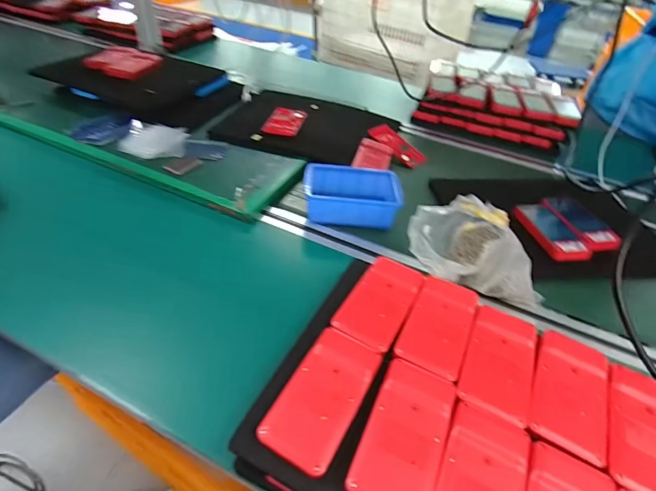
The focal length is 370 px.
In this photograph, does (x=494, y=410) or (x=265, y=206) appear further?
(x=265, y=206)

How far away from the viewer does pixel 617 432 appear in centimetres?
31.8

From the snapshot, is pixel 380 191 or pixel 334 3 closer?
pixel 380 191

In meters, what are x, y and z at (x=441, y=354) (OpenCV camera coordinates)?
(0.111, 0.107, 0.356)

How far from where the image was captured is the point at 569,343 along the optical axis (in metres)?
0.381

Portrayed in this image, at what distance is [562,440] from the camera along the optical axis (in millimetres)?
308

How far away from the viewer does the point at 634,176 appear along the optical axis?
74.6cm

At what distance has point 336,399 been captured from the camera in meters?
0.316

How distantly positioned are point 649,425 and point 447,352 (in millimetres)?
178

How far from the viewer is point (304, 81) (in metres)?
1.506

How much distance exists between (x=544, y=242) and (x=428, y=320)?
30.2cm

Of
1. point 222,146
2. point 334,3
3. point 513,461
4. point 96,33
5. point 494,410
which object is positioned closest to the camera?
point 513,461

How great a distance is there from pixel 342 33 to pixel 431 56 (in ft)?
1.627

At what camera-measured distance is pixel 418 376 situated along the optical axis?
337 millimetres

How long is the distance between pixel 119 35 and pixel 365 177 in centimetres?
118.2

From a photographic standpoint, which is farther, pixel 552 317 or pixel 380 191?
pixel 380 191

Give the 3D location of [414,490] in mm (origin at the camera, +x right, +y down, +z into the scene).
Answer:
(65, 183, 274)

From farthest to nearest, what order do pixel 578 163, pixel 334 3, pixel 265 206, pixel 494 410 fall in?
pixel 334 3, pixel 578 163, pixel 265 206, pixel 494 410

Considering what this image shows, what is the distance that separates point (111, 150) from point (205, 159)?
0.531 ft

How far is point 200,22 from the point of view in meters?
1.252

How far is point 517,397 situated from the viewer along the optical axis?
331 mm

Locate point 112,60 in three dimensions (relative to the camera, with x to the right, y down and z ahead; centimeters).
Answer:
(-48.1, -41.4, 81.7)

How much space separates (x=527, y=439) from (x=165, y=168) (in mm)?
607
